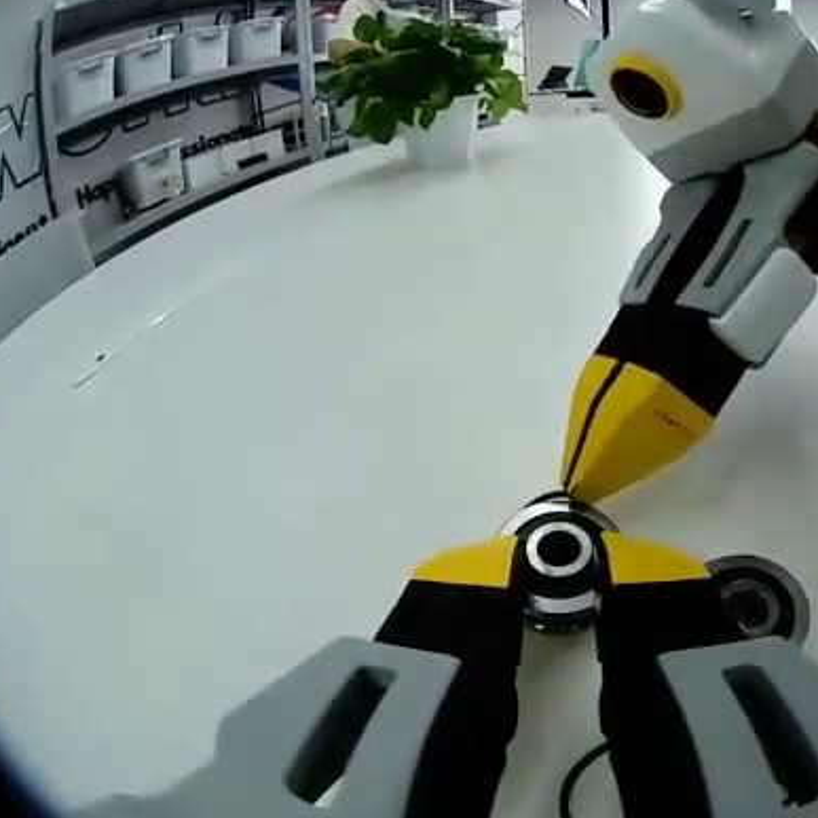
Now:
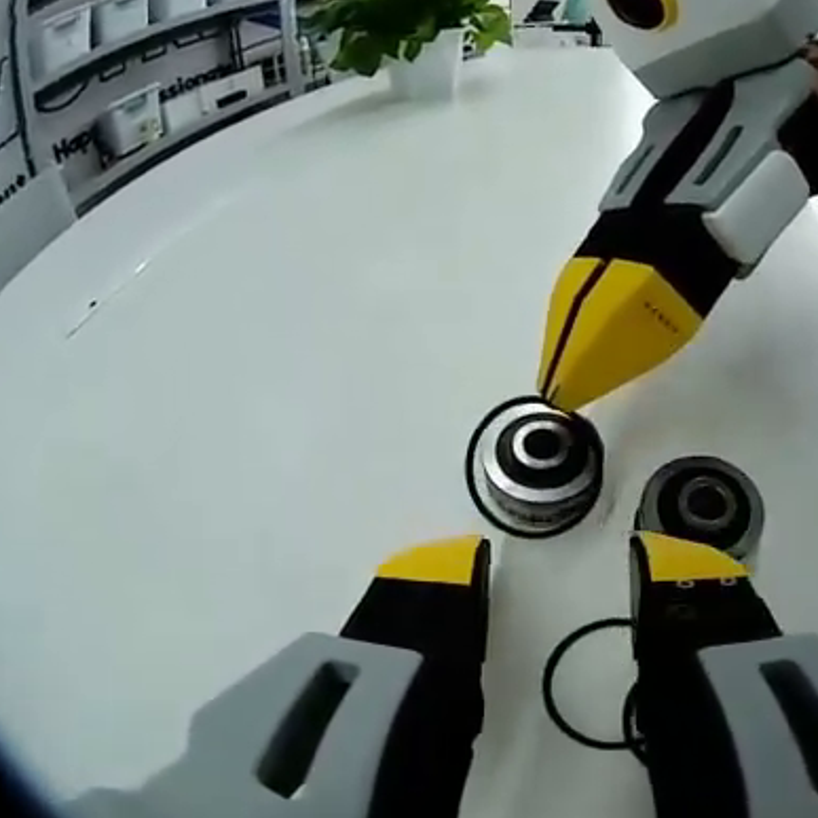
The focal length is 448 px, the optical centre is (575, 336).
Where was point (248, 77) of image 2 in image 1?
[269, 140]
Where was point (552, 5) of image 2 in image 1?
[565, 71]
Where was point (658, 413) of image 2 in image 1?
[688, 500]
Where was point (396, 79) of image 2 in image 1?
[412, 147]
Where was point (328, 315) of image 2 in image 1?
[337, 392]
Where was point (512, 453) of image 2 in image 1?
[526, 559]
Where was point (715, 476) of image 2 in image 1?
[755, 578]
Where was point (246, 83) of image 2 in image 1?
[267, 146]
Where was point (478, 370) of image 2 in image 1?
[493, 457]
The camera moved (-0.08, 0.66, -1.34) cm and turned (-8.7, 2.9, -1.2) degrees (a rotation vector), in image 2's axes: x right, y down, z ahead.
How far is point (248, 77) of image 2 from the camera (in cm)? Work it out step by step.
Match in image 1: (269, 140)
Lens distortion: too large to triangulate
Estimated depth ≈ 165.9 cm
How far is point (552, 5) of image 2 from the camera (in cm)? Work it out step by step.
Match in image 1: (565, 71)
Lens distortion: too large to triangulate
Estimated depth ≈ 170.5 cm
